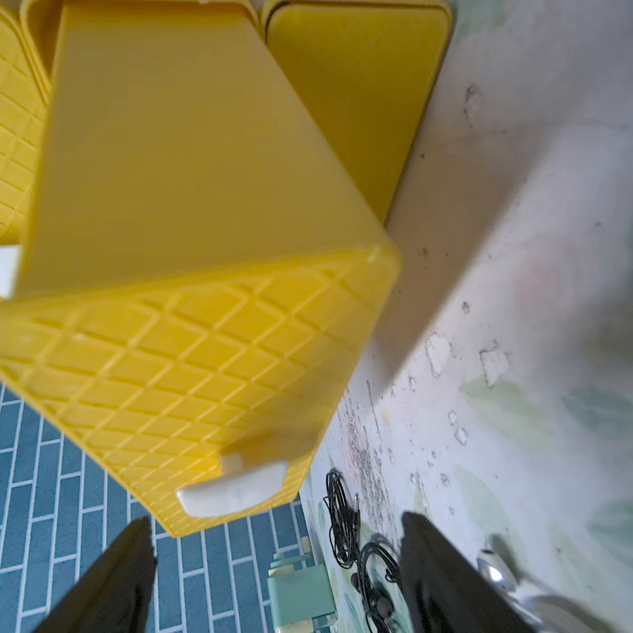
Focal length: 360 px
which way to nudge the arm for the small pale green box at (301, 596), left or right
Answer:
Right
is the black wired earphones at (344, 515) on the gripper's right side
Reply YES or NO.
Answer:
YES
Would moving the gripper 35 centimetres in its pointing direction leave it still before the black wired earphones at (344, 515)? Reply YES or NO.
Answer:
NO
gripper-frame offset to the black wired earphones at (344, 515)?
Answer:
0.070 metres to the right, 0.206 metres down, 0.162 metres forward
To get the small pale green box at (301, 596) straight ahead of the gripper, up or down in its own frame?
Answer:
Down
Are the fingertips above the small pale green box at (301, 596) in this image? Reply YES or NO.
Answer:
YES
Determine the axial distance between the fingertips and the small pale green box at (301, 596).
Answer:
0.199 metres
